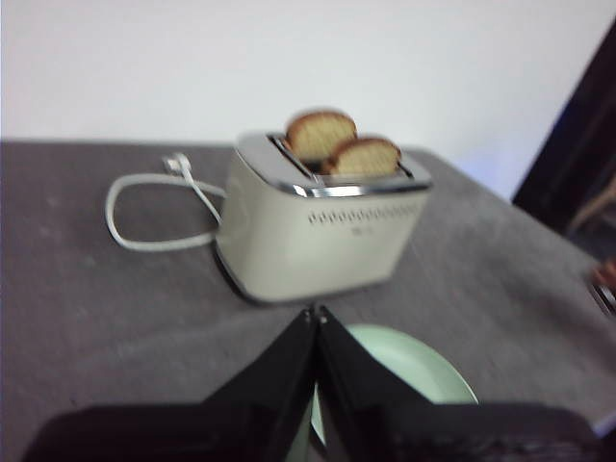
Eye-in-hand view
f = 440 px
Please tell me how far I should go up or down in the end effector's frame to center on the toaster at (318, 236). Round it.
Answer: Shift 10 cm down.
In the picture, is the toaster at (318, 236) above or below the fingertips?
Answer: In the picture, the toaster at (318, 236) is above the fingertips.
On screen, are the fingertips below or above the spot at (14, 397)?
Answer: In the image, the fingertips are above the spot at (14, 397).
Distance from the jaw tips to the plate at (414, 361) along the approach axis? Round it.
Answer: About 31 cm, forward only.
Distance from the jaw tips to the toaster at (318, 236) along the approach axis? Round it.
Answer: About 34 cm, forward only.
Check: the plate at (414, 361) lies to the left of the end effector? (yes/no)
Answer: no
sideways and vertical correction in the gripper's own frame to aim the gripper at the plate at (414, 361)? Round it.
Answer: It's 12 cm right and 25 cm down.
